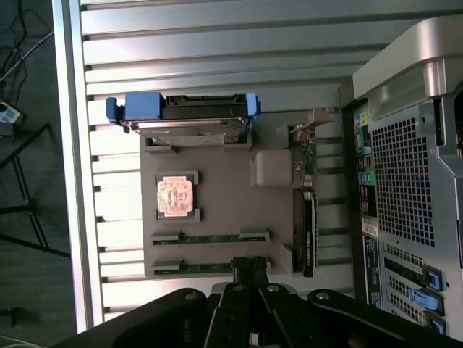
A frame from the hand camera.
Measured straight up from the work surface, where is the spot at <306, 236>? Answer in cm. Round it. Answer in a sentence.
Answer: Measured up from the work surface, the spot at <306, 236> is at 8 centimetres.
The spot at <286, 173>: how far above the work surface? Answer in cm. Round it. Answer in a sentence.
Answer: The spot at <286, 173> is 14 centimetres above the work surface.
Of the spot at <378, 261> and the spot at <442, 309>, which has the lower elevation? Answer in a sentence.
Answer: The one that's lower is the spot at <378, 261>.
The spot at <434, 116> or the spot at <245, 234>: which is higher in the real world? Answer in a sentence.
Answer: The one that's higher is the spot at <434, 116>.
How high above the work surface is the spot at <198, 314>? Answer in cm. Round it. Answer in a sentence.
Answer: The spot at <198, 314> is 27 centimetres above the work surface.
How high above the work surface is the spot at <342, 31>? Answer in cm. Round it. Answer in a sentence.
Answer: The spot at <342, 31> is 0 centimetres above the work surface.
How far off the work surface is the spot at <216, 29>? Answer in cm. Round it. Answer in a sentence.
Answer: The spot at <216, 29> is 0 centimetres above the work surface.
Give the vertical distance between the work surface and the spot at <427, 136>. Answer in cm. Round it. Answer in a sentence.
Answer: The spot at <427, 136> is 14 centimetres above the work surface.
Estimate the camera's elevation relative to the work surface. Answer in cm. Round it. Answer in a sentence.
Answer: The camera is 37 centimetres above the work surface.
